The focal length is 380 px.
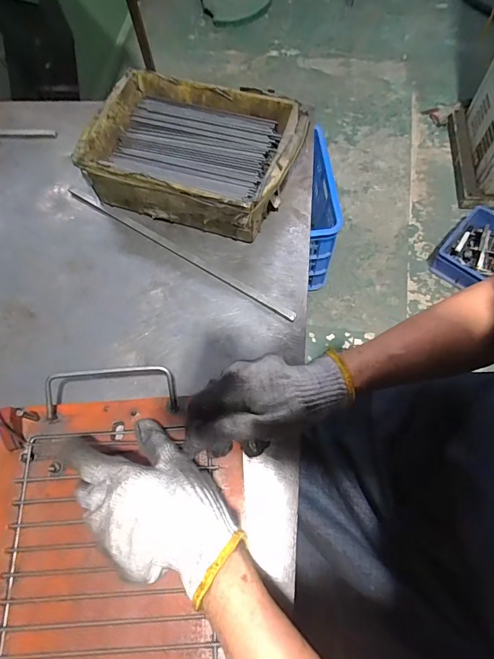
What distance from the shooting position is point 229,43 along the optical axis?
5.779ft

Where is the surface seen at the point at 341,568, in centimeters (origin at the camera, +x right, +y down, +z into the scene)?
(11.1, 28.0, 44.3)

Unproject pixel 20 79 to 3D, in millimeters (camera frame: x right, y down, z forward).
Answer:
(-1036, -1142, 1755)

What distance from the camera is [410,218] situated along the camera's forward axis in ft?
4.40

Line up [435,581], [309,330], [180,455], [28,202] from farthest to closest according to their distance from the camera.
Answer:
1. [309,330]
2. [28,202]
3. [435,581]
4. [180,455]

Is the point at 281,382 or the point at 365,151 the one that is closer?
the point at 281,382

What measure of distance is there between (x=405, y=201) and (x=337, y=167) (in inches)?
11.40

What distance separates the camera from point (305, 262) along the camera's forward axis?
1.568 ft

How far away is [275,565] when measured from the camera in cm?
52.1

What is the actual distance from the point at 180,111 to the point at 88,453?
0.45m

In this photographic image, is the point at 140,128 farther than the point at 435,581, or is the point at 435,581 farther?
the point at 140,128

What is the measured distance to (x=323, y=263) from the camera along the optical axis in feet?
3.67

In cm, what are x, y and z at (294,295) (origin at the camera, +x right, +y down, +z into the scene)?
(5.7, -4.1, 45.9)

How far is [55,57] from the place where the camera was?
62.65 inches

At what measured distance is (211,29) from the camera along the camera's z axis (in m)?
1.84

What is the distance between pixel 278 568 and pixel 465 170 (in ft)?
4.65

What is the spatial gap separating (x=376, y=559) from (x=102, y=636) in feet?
0.94

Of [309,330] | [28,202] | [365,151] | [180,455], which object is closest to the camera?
[180,455]

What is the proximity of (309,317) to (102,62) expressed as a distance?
1657mm

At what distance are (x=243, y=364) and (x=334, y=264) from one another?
1.02m

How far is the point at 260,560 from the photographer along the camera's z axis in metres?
0.53

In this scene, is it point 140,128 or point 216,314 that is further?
point 140,128

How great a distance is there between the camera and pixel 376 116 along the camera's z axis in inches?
60.80
